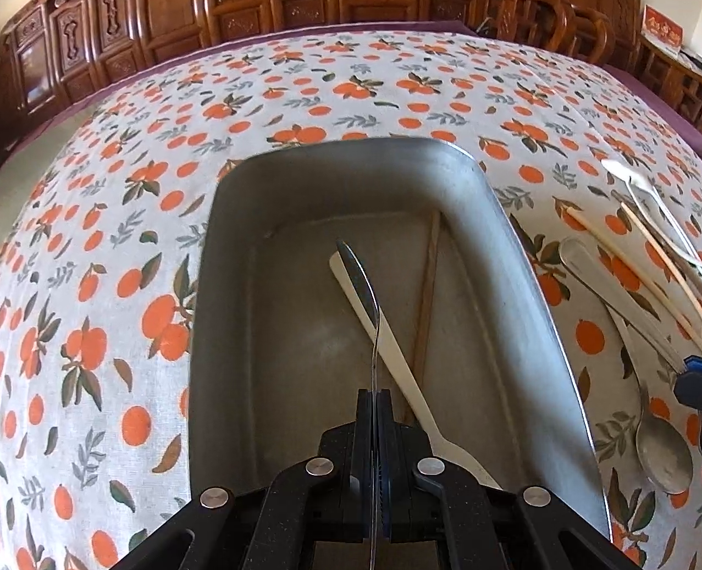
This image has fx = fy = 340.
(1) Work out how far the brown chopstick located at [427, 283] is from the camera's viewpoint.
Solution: 17 cm
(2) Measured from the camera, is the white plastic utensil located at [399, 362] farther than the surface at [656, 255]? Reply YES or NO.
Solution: NO
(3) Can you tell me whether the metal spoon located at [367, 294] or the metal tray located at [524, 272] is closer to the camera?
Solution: The metal tray
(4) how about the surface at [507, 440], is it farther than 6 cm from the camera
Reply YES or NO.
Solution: YES
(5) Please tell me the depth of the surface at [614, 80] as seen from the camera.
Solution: 43 cm
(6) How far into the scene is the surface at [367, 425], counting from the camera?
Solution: 10 cm
